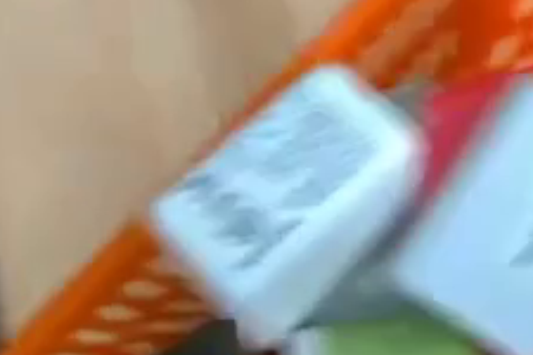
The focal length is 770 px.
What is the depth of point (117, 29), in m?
0.22
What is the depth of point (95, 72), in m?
0.22
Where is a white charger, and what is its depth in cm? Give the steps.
Location: (275, 214)
Edge pixels: (202, 285), (401, 113)
Apparent size = sqrt((401 - 202)**2 + (285 - 113)**2) = 263 px
Real size ~ 4.9 cm
Depth = focal length * real size / apparent size = 770 * 4.9 / 263 = 14.3 cm
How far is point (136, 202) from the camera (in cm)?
21.5
